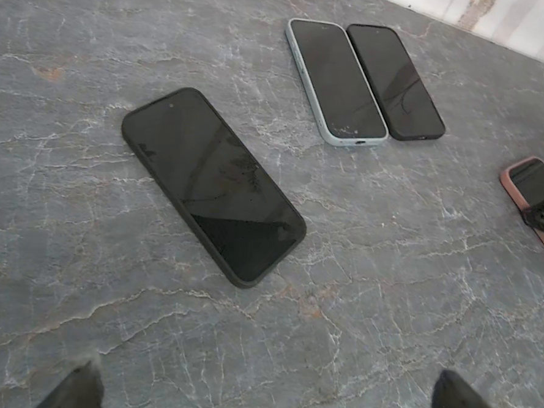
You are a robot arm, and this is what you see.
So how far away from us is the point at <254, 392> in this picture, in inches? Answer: 10.4 inches.
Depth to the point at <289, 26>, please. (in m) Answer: 0.418 meters.
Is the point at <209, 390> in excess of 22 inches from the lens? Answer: No.
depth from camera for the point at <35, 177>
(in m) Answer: 0.267 meters.
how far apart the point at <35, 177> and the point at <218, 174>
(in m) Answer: 0.123 meters.
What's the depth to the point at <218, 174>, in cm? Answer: 31.0 centimeters.
